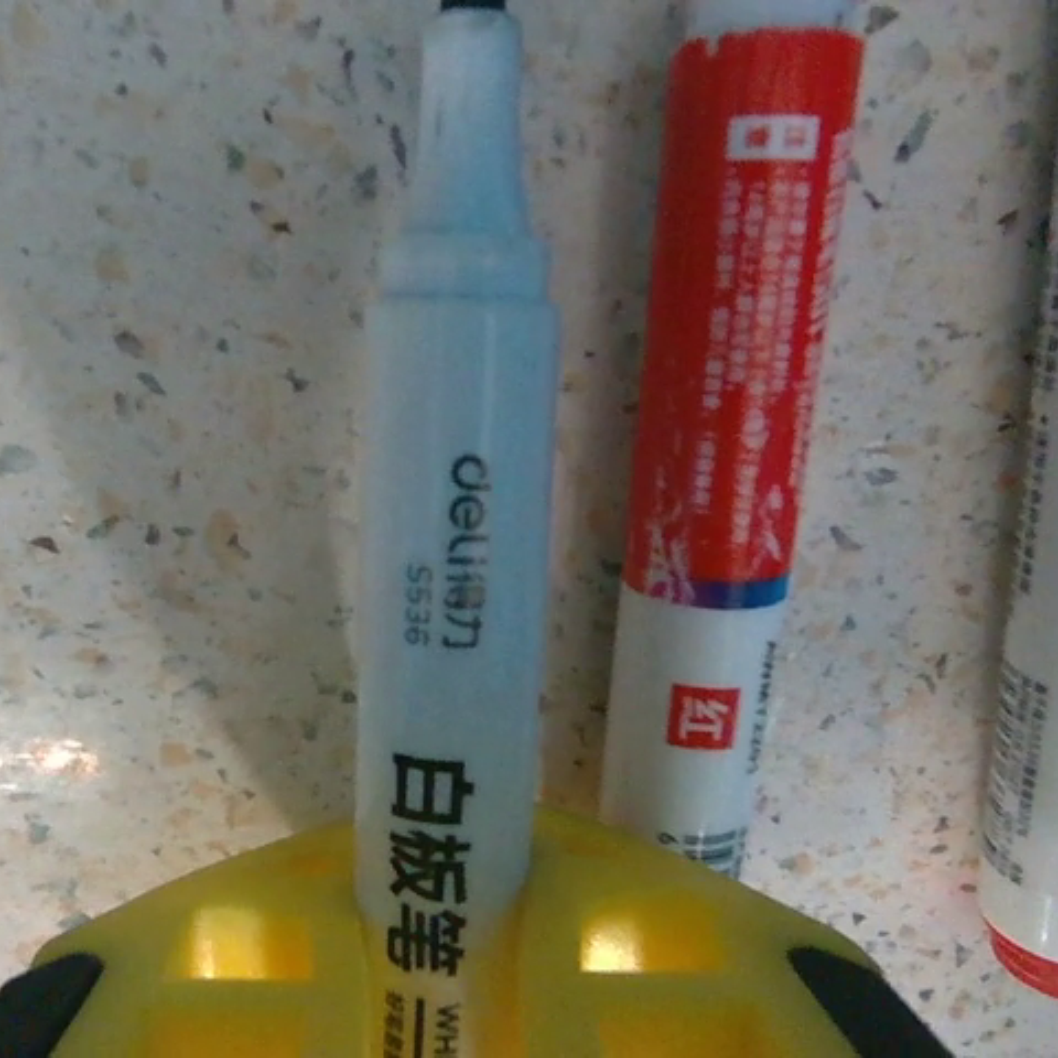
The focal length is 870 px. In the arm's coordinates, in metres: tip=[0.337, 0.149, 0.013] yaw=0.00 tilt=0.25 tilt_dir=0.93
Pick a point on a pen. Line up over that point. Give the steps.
Pen: at (763, 78)
Spot straight below the gripper: (439, 858)
Gap right in the picture ≈ 0.024 m
Gap up in the picture ≈ 0.074 m
Picture right, in the arm's axes = (cos(yaw), sin(yaw)) = (cos(0.00), sin(0.00)) = (1.000, 0.000)
Picture up, in the arm's axes = (-sin(yaw), cos(yaw)) = (0.000, 1.000)
Move = gap right × picture right + gap up × picture up = 0.024 × (1.000, 0.000) + 0.074 × (0.000, 1.000) = (0.024, 0.074) m
New position = tip + move = (0.337, 0.149) + (0.024, 0.074) = (0.361, 0.223) m
Length of the move = √(0.024² + 0.074²) = 0.078 m
Lined up before the move (within 0.02 m)? 0.078 ≥ 0.02, so no
